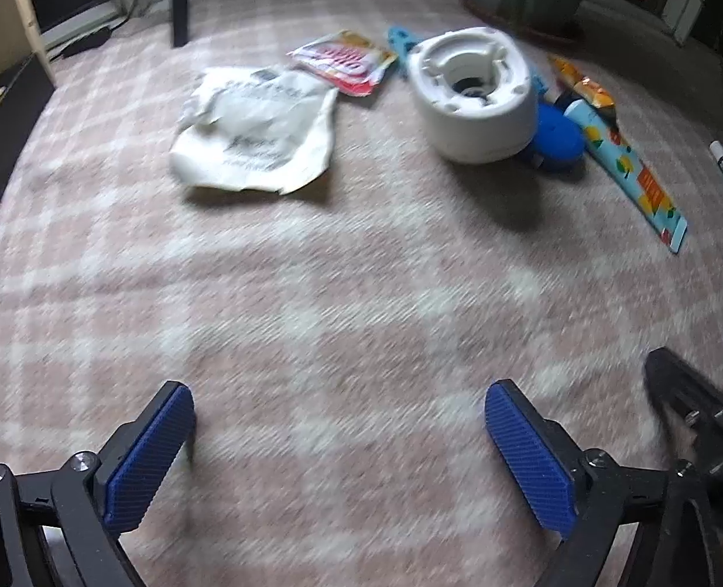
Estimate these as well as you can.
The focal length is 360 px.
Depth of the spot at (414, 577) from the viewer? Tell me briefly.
It's roughly 9.8 cm from the lens.
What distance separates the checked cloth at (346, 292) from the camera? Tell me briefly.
Depth: 13.8 cm.
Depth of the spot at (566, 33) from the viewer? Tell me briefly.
23.0 cm or so.
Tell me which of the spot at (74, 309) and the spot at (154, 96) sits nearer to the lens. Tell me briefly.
The nearer one is the spot at (74, 309).
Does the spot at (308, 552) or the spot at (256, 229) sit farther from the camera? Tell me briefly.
I think the spot at (256, 229).
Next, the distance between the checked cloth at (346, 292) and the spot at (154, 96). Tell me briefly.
Just about 19.0 cm.
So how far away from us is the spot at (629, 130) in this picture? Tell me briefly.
It's about 20.0 cm away.
